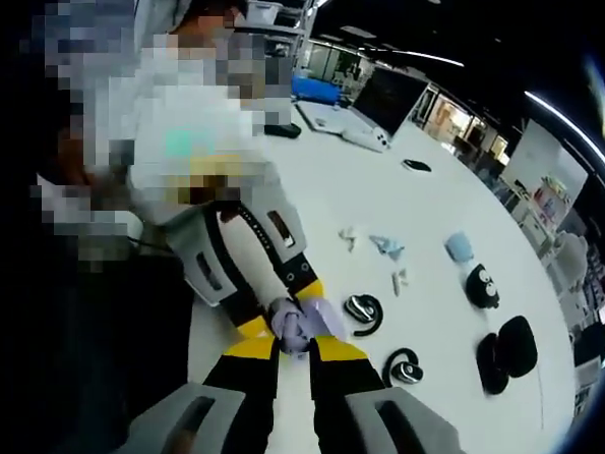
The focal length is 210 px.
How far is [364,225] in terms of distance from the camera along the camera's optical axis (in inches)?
11.55

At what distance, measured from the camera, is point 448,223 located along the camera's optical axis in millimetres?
373

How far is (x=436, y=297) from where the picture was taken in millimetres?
229

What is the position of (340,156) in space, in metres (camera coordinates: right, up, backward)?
(0.082, 0.154, -0.447)

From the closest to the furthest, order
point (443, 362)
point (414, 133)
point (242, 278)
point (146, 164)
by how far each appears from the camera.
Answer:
point (146, 164)
point (242, 278)
point (443, 362)
point (414, 133)

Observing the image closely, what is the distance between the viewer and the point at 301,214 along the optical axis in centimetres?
27.9

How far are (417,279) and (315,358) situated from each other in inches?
8.39

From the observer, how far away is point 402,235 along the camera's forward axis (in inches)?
11.80

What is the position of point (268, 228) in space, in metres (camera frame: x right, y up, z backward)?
(-0.022, -0.001, -0.138)

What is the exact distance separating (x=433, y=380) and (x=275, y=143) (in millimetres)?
472

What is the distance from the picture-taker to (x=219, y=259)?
5.15 inches

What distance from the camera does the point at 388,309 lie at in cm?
20.4

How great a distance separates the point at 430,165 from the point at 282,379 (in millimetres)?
745

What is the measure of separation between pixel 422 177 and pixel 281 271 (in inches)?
20.65

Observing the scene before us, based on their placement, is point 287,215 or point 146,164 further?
point 287,215

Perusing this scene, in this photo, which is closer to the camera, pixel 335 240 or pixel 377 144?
pixel 335 240

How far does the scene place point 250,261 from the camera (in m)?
0.211

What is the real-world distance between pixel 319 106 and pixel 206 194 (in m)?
0.788

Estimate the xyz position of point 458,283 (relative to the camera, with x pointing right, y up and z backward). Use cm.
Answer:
(23.7, -8.3, -25.7)

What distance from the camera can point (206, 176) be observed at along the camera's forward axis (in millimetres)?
75

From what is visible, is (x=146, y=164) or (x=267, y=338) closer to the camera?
(x=146, y=164)

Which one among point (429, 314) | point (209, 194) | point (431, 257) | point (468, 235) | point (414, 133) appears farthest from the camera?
point (414, 133)

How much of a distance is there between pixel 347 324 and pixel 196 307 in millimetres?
138
